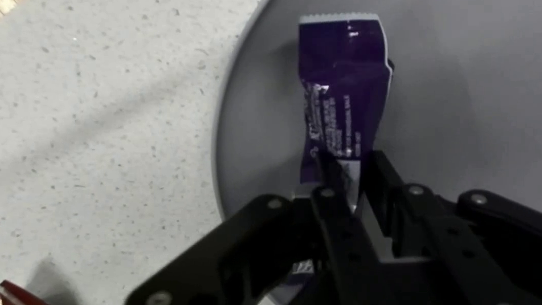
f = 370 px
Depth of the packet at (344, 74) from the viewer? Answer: 0.13 meters or so.
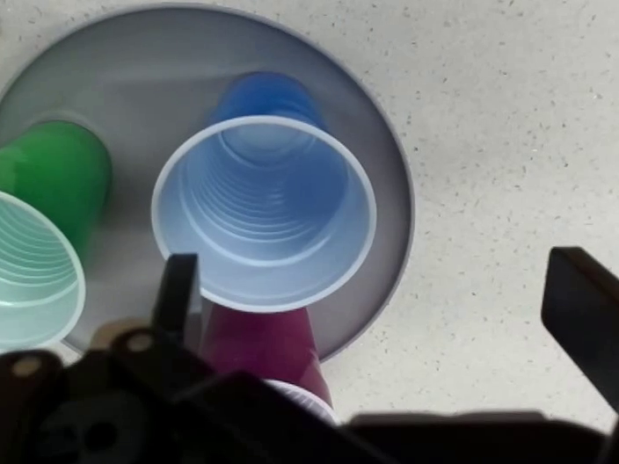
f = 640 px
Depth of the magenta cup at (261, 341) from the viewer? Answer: 0.34 meters or so.
